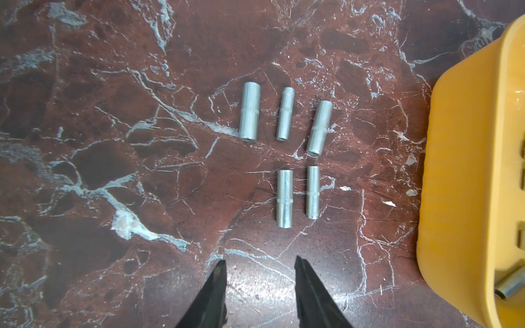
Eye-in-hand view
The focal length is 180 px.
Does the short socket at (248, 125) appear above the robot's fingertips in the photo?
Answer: Yes.
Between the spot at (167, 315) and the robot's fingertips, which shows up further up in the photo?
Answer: The robot's fingertips.
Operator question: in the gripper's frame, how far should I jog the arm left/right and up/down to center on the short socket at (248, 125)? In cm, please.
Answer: 1.1cm to the left, 4.3cm up.
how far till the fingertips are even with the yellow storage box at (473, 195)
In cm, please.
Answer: 5.0cm.
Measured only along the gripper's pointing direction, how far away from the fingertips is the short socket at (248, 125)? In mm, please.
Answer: 94mm.
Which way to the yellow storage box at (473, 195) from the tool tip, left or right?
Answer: Right.
